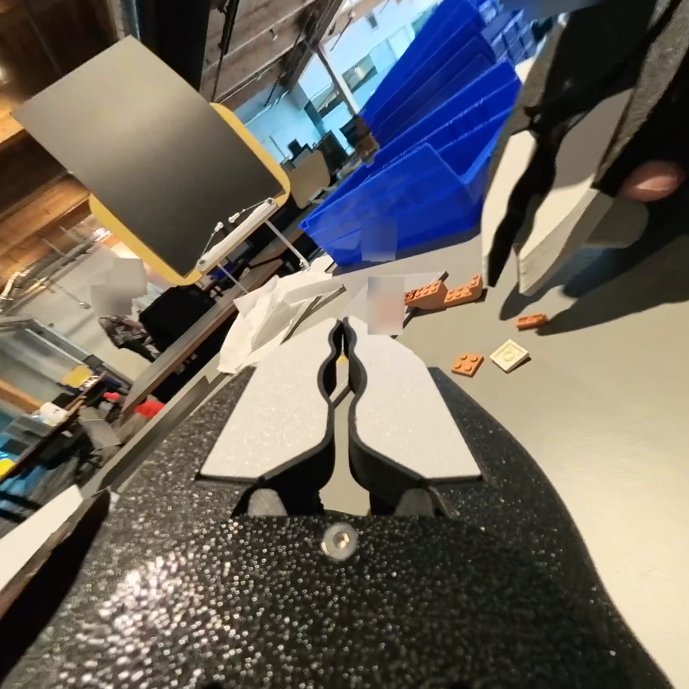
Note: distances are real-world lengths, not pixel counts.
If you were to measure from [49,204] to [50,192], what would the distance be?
19.3 cm

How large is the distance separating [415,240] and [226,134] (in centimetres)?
49.3

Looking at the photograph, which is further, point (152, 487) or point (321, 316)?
point (321, 316)

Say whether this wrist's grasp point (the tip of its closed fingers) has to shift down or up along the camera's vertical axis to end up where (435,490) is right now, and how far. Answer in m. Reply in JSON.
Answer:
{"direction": "down", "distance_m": 0.042}

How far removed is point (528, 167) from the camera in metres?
0.170

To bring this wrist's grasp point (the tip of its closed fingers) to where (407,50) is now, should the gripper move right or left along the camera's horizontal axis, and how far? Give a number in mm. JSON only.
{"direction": "right", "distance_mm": 123}

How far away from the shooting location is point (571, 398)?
141 mm

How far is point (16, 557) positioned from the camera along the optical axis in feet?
0.719

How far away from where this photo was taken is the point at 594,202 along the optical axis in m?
0.136

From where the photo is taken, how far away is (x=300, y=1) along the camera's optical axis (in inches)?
194.71

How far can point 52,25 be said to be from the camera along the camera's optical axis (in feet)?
8.880

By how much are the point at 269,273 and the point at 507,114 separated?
154.6cm

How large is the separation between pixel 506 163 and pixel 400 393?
18.6cm

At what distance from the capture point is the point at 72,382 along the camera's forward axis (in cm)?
463.8

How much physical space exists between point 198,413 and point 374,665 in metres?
0.063

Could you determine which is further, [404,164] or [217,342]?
[217,342]

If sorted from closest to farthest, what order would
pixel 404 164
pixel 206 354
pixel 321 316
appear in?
pixel 404 164 → pixel 321 316 → pixel 206 354

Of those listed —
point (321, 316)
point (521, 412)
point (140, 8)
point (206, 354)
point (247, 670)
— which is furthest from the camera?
point (140, 8)

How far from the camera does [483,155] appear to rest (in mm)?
315

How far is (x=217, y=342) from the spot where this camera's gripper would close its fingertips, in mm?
1978

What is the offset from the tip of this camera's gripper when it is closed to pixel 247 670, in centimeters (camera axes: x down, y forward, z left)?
(5.2, -10.6, 1.2)

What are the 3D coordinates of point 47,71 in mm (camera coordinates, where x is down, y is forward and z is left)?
(-2856, 3021, 3100)

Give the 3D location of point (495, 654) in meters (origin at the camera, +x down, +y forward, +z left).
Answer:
(0.041, 0.038, -0.020)

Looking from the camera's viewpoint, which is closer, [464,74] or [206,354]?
[464,74]

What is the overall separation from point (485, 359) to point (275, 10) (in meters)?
7.433

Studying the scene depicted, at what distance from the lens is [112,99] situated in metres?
0.568

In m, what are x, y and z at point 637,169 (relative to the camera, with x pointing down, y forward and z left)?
(-0.080, 0.132, -0.133)
